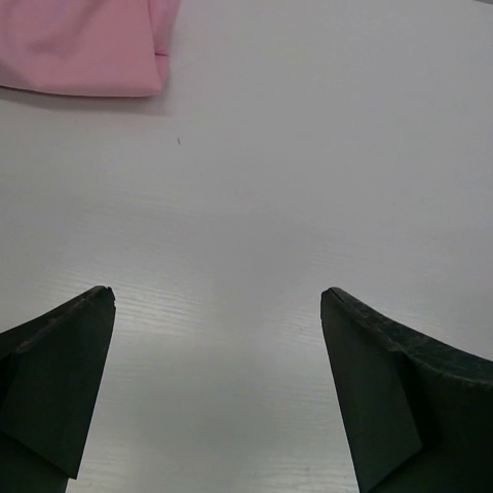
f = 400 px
Operator: what is distance of the pink cloth at <57, 46> to the camera
Measure in centimetres.
Robot: 32.4 centimeters.
Operator: The pink cloth at <57, 46> sideways from the fingers: how far, in centimetres?
Robot: Close to 13.8 centimeters to the left.
